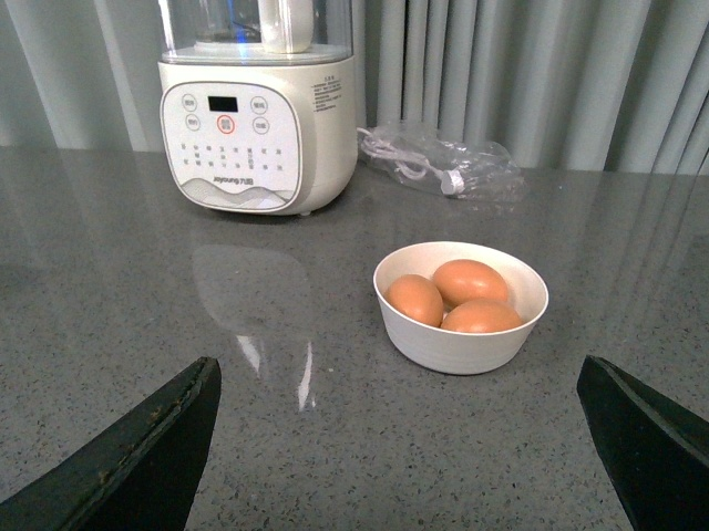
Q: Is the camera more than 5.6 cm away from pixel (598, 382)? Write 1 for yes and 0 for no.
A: 1
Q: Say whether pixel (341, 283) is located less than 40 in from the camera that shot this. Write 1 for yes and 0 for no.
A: 1
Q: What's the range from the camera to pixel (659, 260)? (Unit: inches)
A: About 17.1 in.
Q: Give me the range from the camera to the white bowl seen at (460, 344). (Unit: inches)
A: About 10.4 in.
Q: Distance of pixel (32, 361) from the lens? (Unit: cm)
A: About 30.1 cm.
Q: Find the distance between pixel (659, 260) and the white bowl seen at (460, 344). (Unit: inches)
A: About 11.7 in.
